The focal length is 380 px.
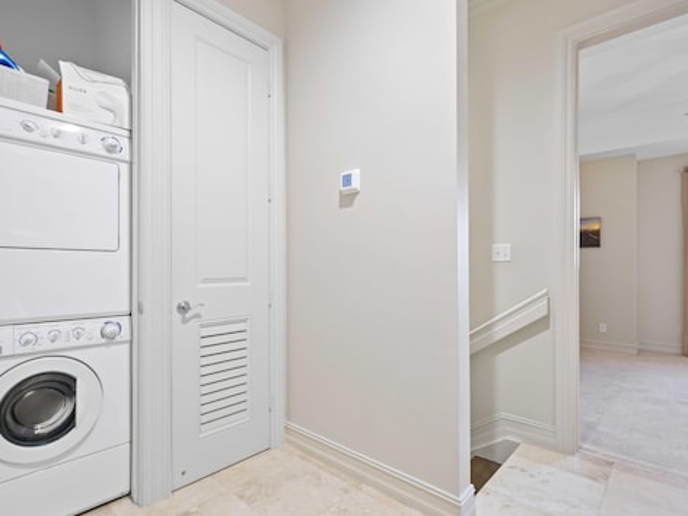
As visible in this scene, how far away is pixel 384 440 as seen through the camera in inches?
71.5

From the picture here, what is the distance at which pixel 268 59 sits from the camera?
227 cm

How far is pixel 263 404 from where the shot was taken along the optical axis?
2151 mm

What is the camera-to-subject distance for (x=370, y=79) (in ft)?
6.27

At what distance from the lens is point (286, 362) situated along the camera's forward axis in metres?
2.29

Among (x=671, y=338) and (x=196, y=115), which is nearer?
(x=196, y=115)

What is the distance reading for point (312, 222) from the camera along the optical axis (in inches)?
85.3

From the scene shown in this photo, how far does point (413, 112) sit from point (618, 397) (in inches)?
131

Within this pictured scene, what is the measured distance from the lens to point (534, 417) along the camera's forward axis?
234 centimetres

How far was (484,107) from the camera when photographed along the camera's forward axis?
8.52 feet

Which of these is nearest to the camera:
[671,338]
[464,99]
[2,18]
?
[464,99]

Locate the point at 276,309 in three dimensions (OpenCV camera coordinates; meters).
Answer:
(-0.41, 0.31, 2.24)

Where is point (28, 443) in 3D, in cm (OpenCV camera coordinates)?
(-126, 74, 143)

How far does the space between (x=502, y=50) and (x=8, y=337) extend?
305cm

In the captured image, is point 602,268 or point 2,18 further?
point 602,268

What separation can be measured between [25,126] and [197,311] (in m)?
1.03

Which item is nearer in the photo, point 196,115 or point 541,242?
point 196,115

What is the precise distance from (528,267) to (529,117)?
914 millimetres

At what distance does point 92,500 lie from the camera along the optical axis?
1.57 meters

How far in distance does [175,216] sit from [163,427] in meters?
1.00

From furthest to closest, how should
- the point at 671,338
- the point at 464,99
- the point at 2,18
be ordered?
the point at 671,338
the point at 2,18
the point at 464,99

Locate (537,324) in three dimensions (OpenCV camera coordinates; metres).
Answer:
(1.17, 0.41, 2.36)

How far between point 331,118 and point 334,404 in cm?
154
